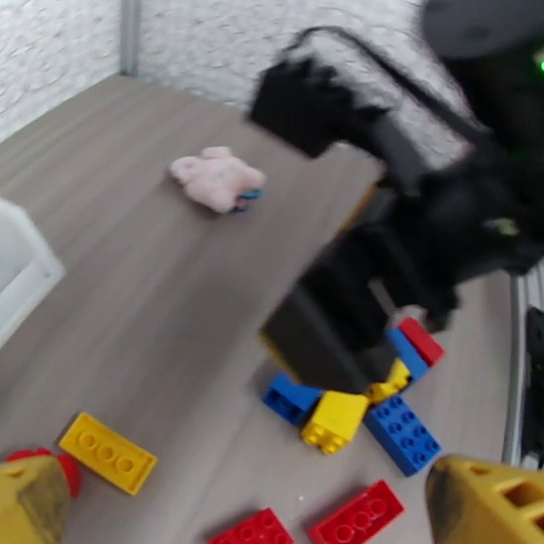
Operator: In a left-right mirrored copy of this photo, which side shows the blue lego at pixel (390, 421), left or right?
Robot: left
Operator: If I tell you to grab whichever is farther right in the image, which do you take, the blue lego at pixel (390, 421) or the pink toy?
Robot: the blue lego
